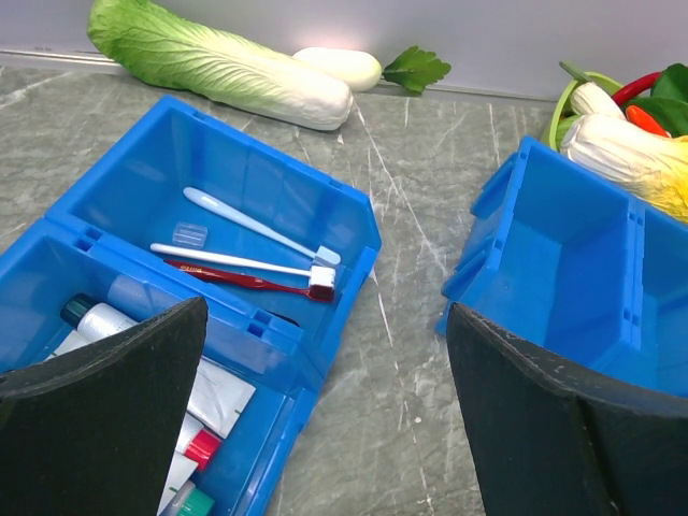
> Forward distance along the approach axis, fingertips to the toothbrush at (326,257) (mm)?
Measured along the approach axis, the fingertips are short of the toothbrush at (326,257) by 203 mm.
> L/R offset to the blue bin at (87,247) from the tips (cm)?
Taken left-right from the claw, the blue bin at (87,247) is located 17.7 cm left.
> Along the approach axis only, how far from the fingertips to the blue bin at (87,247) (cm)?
The forward offset of the blue bin at (87,247) from the gripper's fingertips along the tool axis is 11.2 cm.
